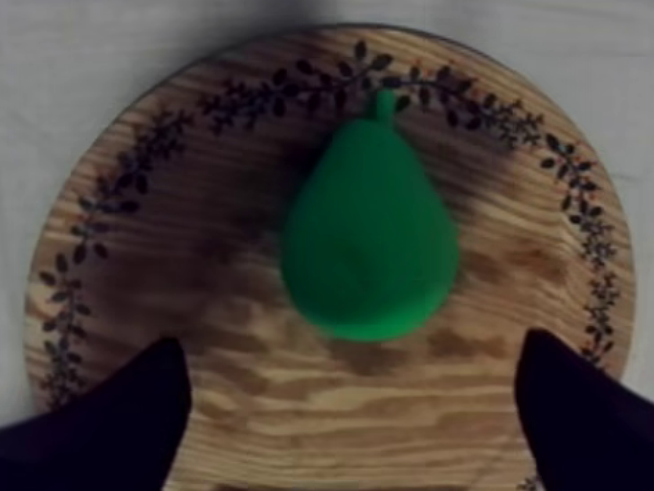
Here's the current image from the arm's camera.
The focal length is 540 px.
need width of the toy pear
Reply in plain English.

The true width of the toy pear is 5.9 cm.

